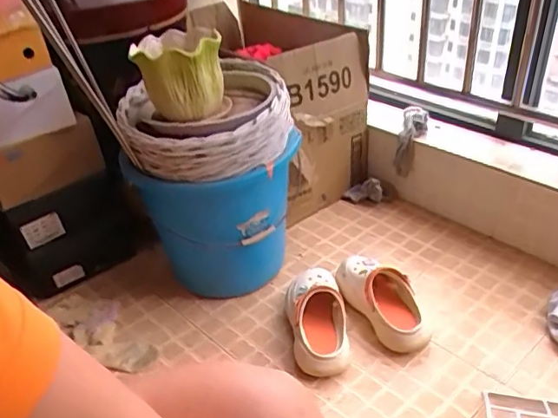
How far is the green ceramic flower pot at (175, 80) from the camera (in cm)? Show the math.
Opposite edges: (128, 56), (219, 57)
Actual size ≈ 16.3 cm
Size in the image = sqrt((219 - 128)^2 + (57 - 56)^2) = 91 px
Focal length ≈ 540 px
Depth = focal length * actual size / size in the image = 540 * 16.3 / 91 = 96.7 cm
